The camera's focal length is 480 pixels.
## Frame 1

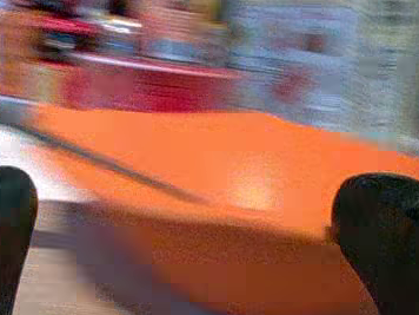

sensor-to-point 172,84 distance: 30.5cm
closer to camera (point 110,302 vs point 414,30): point 110,302
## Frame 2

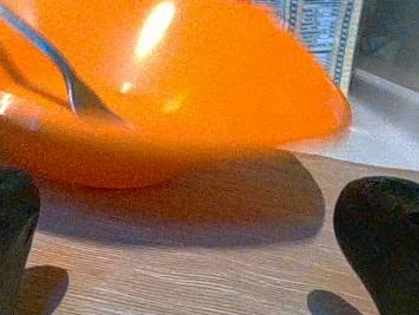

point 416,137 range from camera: 35.9cm
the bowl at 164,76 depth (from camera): 25.6cm
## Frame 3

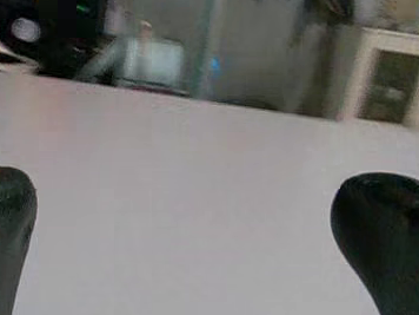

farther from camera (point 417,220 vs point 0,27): point 0,27
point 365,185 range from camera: 9.7cm
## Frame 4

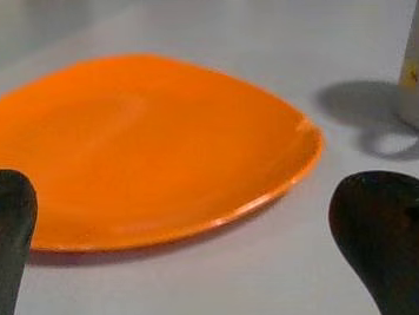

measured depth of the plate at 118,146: 28.1cm
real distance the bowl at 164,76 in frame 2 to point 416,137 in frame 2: 20.1cm
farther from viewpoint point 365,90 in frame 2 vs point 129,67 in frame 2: point 365,90 in frame 2
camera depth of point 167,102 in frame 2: 25.0cm
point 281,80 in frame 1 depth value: 40.2cm
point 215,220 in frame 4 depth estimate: 20.2cm
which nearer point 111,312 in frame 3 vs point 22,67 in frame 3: point 111,312 in frame 3
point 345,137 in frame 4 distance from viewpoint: 29.6cm
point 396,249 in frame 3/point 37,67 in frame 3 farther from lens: point 37,67 in frame 3
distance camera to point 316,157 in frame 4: 24.1cm
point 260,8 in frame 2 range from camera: 25.5cm
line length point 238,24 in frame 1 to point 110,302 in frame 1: 31.8cm
